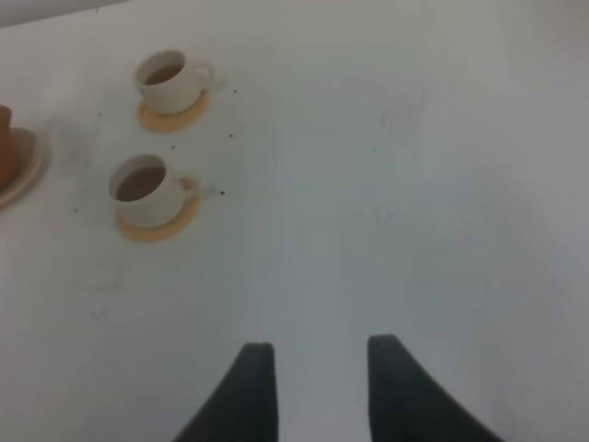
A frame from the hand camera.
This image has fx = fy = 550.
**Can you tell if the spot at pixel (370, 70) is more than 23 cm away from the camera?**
yes

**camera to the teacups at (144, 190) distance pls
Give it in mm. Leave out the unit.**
497

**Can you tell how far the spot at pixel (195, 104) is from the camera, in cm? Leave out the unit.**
57.3

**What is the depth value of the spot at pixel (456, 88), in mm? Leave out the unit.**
526

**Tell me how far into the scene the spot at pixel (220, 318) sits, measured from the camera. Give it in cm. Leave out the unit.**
41.9

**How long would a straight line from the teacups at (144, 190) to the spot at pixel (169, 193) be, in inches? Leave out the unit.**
1.8

